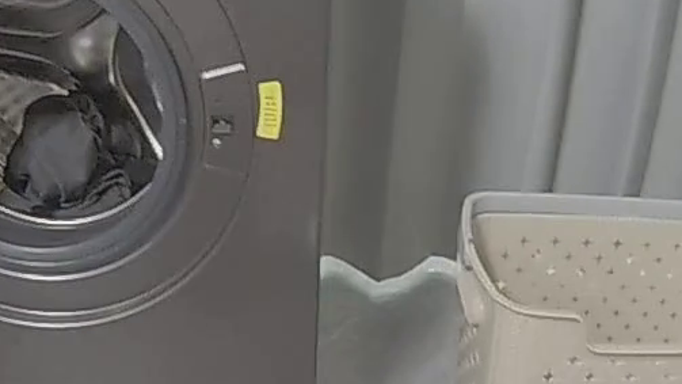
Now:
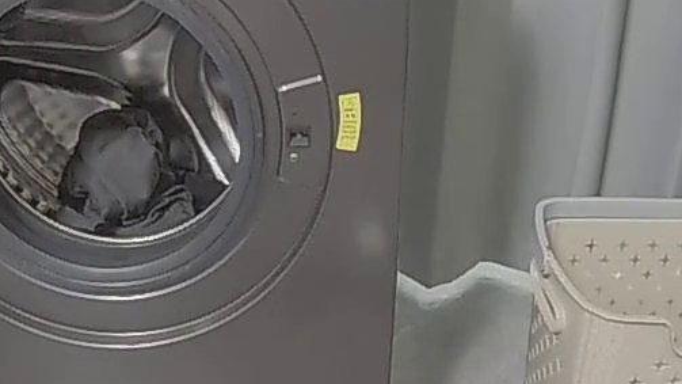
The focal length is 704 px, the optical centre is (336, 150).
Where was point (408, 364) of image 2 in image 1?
[344, 354]
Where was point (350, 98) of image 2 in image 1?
[270, 87]
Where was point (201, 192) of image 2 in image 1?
[138, 176]
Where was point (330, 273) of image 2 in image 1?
[254, 259]
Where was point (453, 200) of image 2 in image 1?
[403, 193]
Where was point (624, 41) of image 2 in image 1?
[577, 40]
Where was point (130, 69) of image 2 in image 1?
[80, 56]
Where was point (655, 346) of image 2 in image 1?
[569, 340]
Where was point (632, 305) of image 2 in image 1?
[566, 302]
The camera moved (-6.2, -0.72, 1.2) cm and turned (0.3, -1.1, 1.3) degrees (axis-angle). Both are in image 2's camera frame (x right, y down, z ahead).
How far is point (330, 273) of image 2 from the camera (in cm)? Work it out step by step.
Match in image 1: (254, 259)
Lens distortion: small
Without the rotation = (254, 259) rotated by (-0.3, 1.1, -1.3) degrees = (270, 264)
Parallax in x = 270 - 330 = -60 px
Pixels from centre = 270 - 336 = -66 px
Depth = (focal length * move right - pixels from centre * move ahead) / parallax = (704 * (-6.2) - (-66) * 1.2) / (-60) = (-4364.8 - (-79.2)) / (-60) = -4285.6 / (-60) = 71.4 cm
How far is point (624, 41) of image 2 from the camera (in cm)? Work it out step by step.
Match in image 1: (577, 40)
Lens distortion: too large to triangulate
Estimated depth ≈ 117.0 cm
